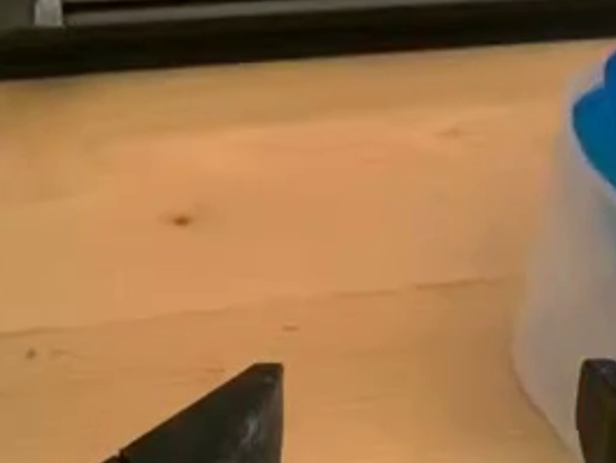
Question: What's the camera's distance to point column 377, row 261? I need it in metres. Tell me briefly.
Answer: Maybe 0.223 meters.

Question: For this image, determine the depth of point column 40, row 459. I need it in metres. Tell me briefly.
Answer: Roughly 0.183 meters.

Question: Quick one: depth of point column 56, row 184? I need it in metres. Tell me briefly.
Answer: Around 0.237 meters.

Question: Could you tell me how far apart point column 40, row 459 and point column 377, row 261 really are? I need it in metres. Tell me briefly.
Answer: Roughly 0.105 meters in a straight line.

